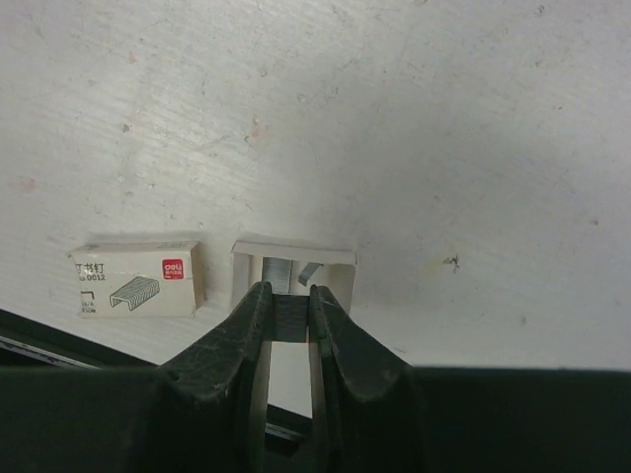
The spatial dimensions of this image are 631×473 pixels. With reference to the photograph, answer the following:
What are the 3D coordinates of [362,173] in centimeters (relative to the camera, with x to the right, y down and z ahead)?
(1.9, -2.6, 18.4)

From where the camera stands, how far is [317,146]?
0.180 meters

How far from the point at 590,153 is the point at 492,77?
52 millimetres

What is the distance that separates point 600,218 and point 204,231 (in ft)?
0.552

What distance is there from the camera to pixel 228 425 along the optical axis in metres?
0.051

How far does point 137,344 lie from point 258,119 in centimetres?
12.4

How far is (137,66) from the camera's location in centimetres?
16.9

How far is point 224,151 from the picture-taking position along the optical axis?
18.1 centimetres

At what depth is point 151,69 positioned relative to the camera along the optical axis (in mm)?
169

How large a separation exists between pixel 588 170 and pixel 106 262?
199 mm

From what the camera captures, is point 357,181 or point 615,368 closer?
point 357,181

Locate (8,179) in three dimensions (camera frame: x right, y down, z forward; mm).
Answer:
(-131, -24, 185)

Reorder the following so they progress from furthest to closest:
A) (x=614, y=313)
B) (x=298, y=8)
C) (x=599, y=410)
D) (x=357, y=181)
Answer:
(x=614, y=313) > (x=357, y=181) > (x=298, y=8) > (x=599, y=410)

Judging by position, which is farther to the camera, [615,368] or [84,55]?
[615,368]

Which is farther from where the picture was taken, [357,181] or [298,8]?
[357,181]

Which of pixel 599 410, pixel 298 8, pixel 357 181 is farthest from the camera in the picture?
pixel 357 181

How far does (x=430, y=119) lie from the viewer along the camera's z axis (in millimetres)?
177

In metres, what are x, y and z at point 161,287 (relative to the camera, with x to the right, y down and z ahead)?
(-0.064, 0.021, 0.184)

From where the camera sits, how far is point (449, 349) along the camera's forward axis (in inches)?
8.49

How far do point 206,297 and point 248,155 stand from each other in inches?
2.73

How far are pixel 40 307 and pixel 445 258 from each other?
18.9 centimetres

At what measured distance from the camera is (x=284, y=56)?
168 millimetres

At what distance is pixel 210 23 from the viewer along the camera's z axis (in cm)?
16.4
